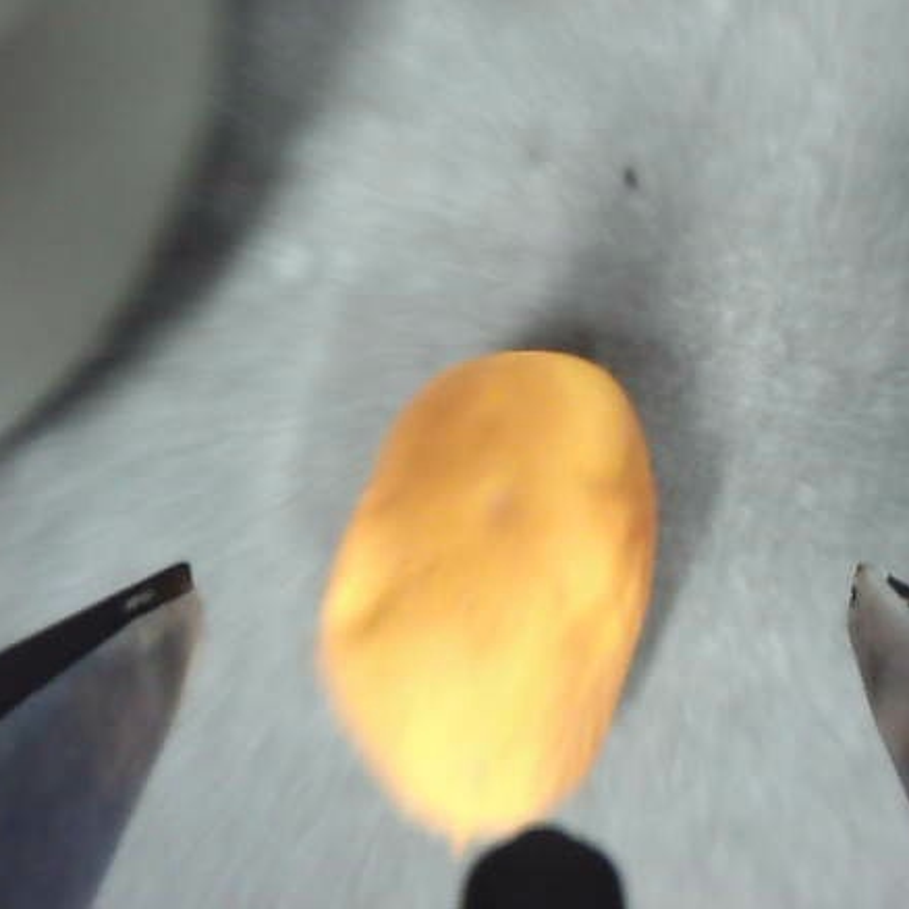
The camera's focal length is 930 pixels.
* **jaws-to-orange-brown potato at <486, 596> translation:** left: 7mm, then down: 14mm, then forward: 20mm
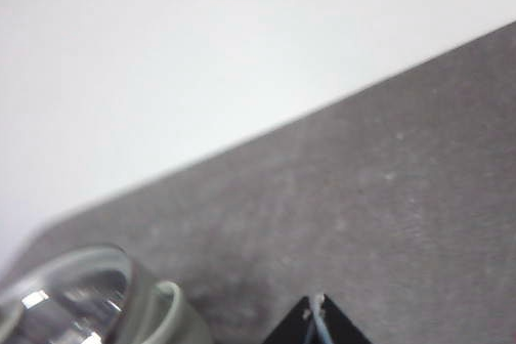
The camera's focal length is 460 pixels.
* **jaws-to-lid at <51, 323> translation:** left: 272mm, then down: 202mm, then forward: 293mm
